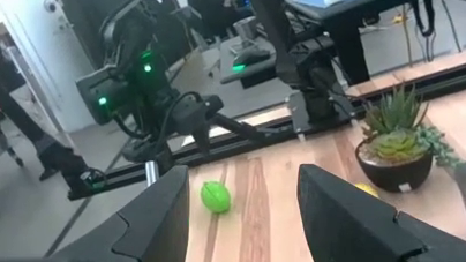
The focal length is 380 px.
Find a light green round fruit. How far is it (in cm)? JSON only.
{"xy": [213, 192], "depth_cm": 64.4}
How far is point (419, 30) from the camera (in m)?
1.500
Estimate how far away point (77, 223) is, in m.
2.629
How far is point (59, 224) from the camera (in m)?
2.733
